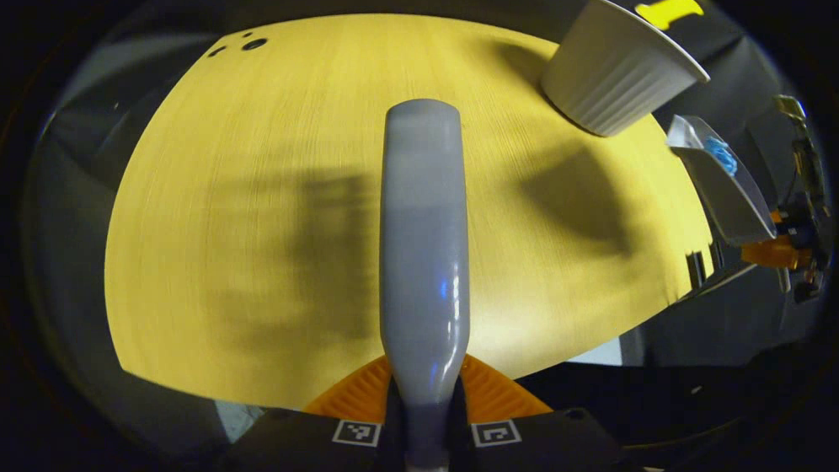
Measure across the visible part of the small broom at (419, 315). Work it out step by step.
True span ≈ 3.6 cm
Opposite edges: (381, 315), (469, 315)
Span in pixels = 469 - 381 = 88 px
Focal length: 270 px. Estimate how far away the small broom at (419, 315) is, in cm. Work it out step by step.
Distance from the camera = focal length × true span / span in pixels = 270 × 3.6 / 88 = 11.0 cm
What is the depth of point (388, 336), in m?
0.10
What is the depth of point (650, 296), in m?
0.27
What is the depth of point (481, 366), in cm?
11.8
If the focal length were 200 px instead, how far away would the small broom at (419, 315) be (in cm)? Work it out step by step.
Distance from the camera = focal length × true span / span in pixels = 200 × 3.6 / 88 = 8.2 cm
